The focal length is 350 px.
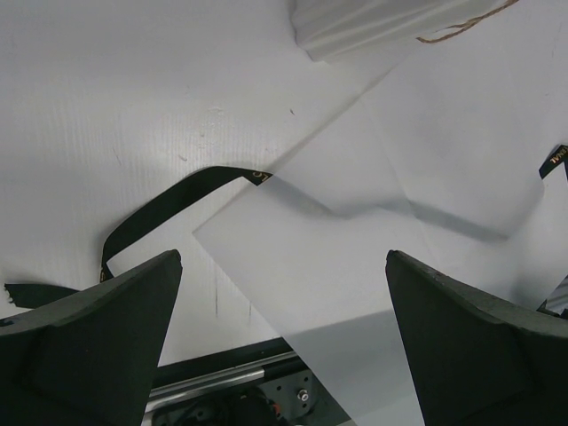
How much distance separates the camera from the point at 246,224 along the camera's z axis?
14.76 inches

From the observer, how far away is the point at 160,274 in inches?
4.92

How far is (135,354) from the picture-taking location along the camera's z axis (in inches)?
4.12

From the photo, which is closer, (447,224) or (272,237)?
(272,237)

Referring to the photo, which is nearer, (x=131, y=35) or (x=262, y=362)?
(x=131, y=35)

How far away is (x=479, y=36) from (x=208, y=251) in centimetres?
48.4

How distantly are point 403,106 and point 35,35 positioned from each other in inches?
15.38

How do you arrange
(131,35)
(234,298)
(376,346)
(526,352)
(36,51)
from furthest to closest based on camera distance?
(376,346) > (234,298) > (131,35) > (36,51) > (526,352)

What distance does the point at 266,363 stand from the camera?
0.429 meters

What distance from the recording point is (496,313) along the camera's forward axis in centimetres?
8.0

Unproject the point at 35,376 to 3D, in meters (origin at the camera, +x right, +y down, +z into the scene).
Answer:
(-0.046, 0.029, 0.063)

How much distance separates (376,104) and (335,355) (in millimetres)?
338

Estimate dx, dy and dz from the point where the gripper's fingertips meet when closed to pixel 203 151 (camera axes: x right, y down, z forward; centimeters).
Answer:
(-7.9, -8.3, 18.9)

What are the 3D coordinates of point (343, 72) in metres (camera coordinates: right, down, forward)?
(0.064, -0.167, 0.397)

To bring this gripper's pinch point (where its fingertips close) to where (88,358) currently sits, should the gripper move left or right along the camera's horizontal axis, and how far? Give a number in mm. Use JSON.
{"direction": "left", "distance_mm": 44}

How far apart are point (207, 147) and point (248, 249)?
0.384 ft

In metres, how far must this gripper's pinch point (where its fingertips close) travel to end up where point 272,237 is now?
0.245

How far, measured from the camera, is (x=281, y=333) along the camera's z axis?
16.86 inches

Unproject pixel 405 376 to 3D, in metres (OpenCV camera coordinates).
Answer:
(0.195, 0.261, 0.570)

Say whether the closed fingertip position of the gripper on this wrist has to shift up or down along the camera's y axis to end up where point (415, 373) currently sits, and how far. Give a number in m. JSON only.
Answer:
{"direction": "down", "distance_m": 0.035}

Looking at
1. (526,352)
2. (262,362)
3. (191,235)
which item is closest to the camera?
(526,352)

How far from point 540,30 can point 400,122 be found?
342 millimetres

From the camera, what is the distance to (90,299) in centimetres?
9.0

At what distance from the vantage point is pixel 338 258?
0.448 meters

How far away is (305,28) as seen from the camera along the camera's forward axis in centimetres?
33.9

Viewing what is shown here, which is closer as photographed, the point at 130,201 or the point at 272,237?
the point at 130,201

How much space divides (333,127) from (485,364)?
35.7 cm
